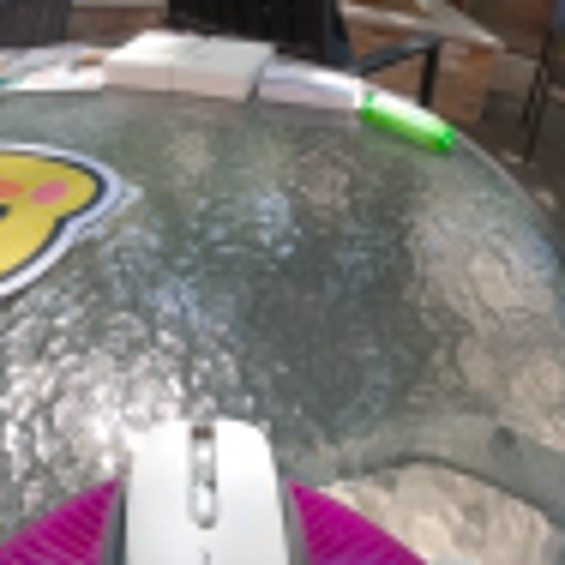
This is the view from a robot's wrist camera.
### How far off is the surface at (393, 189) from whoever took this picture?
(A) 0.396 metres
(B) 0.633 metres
(A)

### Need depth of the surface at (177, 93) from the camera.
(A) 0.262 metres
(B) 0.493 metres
(B)

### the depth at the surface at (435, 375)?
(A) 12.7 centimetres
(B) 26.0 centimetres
(B)

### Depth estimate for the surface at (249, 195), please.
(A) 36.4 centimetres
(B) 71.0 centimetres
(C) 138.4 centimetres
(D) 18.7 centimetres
(A)

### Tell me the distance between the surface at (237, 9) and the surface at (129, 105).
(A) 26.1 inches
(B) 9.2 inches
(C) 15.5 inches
(A)

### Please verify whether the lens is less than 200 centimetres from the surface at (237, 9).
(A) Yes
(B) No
(A)

